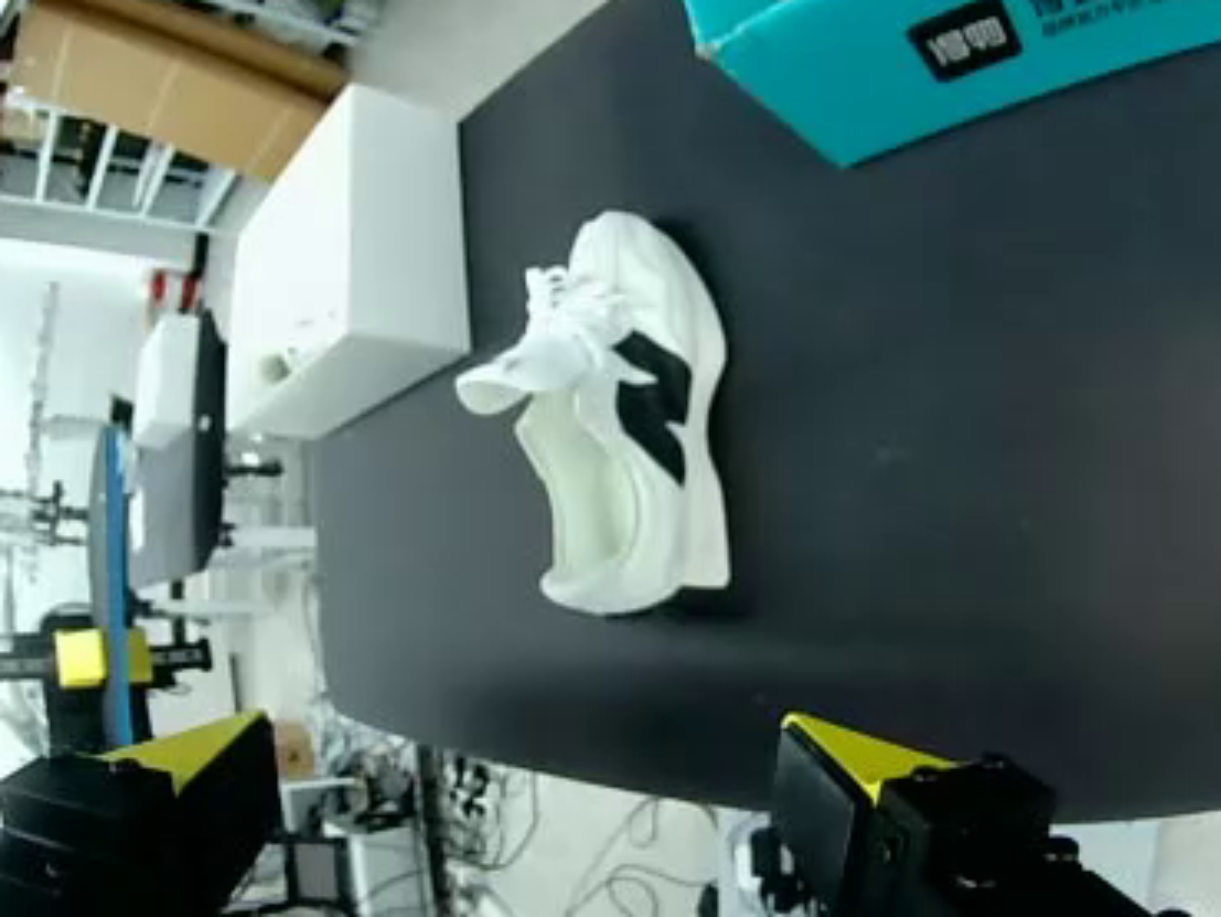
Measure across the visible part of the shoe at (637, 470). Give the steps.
Real size: about 23.9 cm
Edges: (550, 268), (687, 584)
Size in the image = sqrt((687 - 550)^2 + (584 - 268)^2) = 344 px
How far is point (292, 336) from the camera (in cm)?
80.5
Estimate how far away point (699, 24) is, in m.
0.29
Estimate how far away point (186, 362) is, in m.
1.71
